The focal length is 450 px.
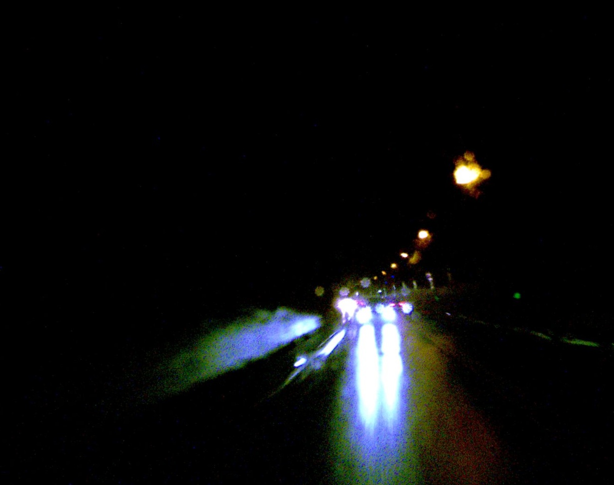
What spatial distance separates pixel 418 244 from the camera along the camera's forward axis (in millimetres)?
28086

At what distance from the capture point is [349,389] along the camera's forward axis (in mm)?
8165

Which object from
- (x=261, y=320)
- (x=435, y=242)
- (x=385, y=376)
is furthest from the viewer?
(x=435, y=242)

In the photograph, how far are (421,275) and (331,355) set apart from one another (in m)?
43.2

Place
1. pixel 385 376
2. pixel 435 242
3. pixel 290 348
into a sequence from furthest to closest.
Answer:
pixel 435 242 → pixel 290 348 → pixel 385 376

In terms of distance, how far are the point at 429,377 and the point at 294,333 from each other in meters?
7.39

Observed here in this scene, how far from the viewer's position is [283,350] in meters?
13.7

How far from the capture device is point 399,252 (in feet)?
107

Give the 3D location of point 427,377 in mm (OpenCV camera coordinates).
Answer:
(2453, 2778, 8895)

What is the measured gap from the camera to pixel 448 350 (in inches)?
514

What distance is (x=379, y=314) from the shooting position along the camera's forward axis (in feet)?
90.3

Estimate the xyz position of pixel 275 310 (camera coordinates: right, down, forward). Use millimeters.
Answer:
(-964, 2046, 13865)

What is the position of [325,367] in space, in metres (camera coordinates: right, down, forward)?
(0.42, 3.10, 11.15)

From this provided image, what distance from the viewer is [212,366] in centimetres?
863

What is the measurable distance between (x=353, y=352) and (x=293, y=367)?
4.03m

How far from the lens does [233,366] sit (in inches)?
380

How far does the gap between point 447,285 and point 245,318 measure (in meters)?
33.9

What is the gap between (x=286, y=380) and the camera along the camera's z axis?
8860mm

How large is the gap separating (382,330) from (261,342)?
16966mm

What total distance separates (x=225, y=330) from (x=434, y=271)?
1546 inches

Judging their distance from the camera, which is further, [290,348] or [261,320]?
[290,348]

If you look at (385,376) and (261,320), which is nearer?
(385,376)
